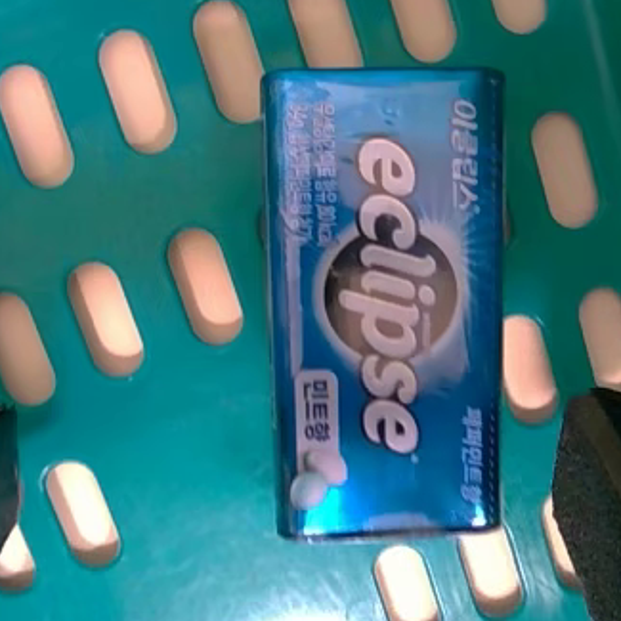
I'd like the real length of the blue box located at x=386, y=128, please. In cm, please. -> about 7.2 cm
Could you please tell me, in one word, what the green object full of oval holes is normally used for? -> Storage
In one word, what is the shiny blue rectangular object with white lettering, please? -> Tin
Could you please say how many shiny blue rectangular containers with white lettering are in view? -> Just one
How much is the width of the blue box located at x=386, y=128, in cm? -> about 3.6 cm
